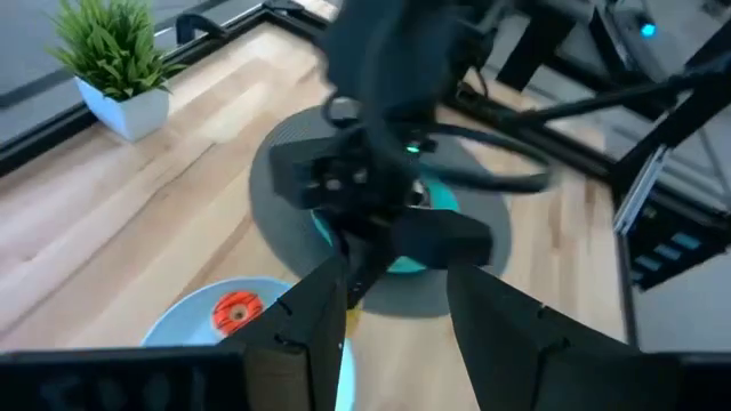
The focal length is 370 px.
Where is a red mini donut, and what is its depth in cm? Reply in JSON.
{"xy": [240, 307], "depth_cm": 34.6}
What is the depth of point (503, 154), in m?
0.64
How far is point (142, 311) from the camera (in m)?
0.34
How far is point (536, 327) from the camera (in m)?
0.07
